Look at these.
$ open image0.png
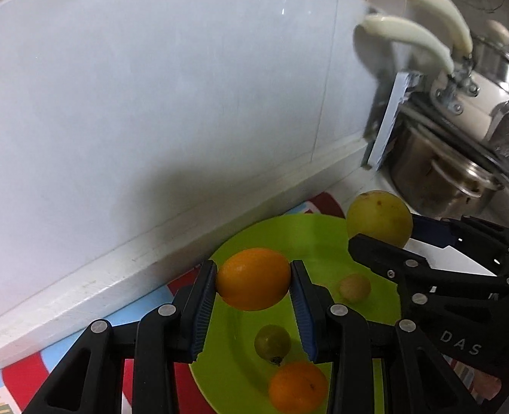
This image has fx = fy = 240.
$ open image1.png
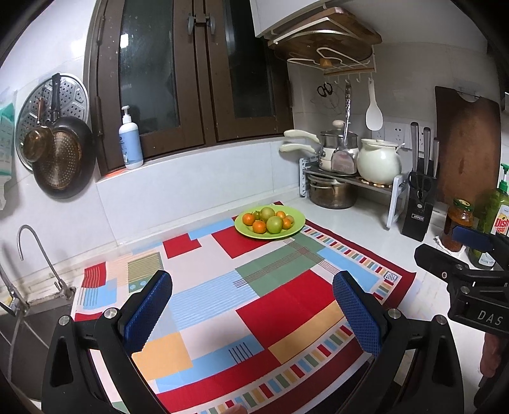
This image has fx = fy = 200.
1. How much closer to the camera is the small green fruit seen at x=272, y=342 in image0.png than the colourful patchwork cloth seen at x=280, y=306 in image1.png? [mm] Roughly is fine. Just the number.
187
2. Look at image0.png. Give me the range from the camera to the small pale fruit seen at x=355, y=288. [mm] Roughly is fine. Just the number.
181
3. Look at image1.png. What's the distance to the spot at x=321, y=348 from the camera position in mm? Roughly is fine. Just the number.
240
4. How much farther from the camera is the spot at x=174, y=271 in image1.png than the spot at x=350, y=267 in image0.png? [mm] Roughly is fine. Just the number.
233
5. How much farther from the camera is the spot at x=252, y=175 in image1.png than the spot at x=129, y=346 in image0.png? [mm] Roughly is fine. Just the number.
616
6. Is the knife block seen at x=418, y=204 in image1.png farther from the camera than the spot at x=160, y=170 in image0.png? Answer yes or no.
Yes.
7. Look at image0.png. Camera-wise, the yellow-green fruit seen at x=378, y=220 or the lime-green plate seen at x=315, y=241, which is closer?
yellow-green fruit
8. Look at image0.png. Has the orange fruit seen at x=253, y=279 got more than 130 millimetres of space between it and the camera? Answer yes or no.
No.
